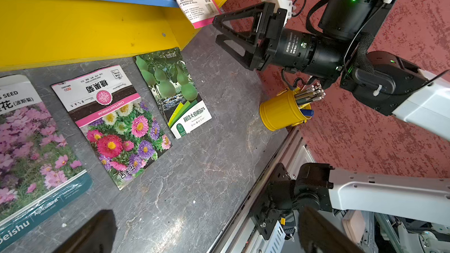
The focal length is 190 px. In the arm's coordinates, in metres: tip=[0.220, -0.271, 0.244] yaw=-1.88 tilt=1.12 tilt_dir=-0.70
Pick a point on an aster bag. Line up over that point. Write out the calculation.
Aster bag: at (120, 127)
Spot straight below the gripper: (97, 220)
Gap right in the image ≈ 0.002 m
Gap up in the image ≈ 0.126 m
Image right, in the arm's axes = (cos(yaw), sin(yaw)) = (cos(-1.88), sin(-1.88)) = (-0.304, -0.953)
Image up, in the arm's axes = (-sin(yaw), cos(yaw)) = (0.953, -0.304)
Move = gap right × image right + gap up × image up = 0.002 × (-0.304, -0.953) + 0.126 × (0.953, -0.304) = (0.119, -0.040) m
Goal = tip + move = (0.220, -0.271) + (0.119, -0.040) = (0.339, -0.311) m
Distance to move = √(0.119² + (-0.040)²) = 0.126 m
Lined up before moving (within 0.02 m)? 0.126 ≥ 0.02, so no
